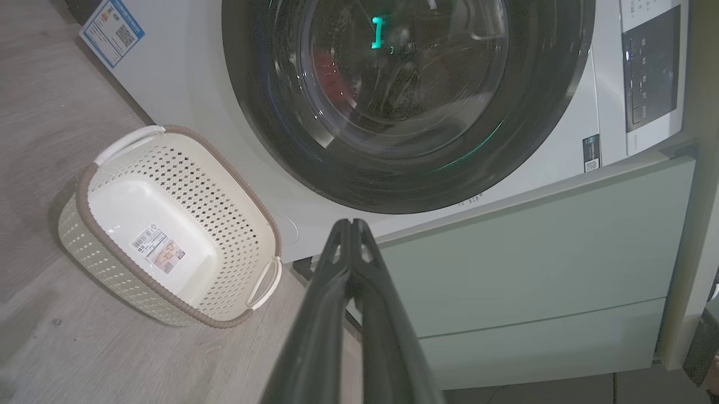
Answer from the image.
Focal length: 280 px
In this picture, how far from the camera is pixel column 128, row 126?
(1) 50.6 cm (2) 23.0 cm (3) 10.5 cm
1

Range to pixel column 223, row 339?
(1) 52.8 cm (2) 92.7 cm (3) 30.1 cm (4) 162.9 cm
1

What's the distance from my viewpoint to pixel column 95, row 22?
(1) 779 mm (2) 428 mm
2

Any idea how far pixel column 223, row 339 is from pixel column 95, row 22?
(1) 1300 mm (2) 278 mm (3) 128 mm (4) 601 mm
4

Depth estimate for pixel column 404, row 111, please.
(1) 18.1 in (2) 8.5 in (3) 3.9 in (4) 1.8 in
1

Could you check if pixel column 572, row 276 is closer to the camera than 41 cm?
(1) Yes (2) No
2

